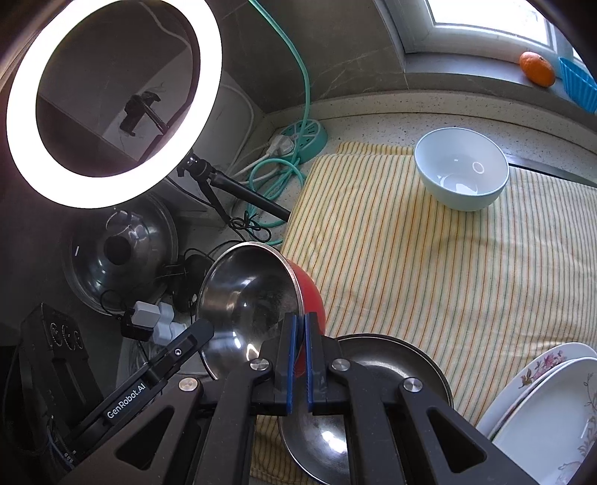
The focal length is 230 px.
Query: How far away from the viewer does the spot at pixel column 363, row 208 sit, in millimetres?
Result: I'd estimate 286mm.
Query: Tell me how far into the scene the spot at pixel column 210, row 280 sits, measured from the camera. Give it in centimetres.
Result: Approximately 17.2cm.
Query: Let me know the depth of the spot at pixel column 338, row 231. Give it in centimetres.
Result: It's 28.9cm away.
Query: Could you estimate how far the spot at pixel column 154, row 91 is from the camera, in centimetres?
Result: Approximately 23.0cm.
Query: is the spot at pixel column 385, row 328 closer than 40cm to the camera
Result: yes
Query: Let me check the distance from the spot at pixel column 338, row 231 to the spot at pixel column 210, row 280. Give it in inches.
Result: approx 6.8in
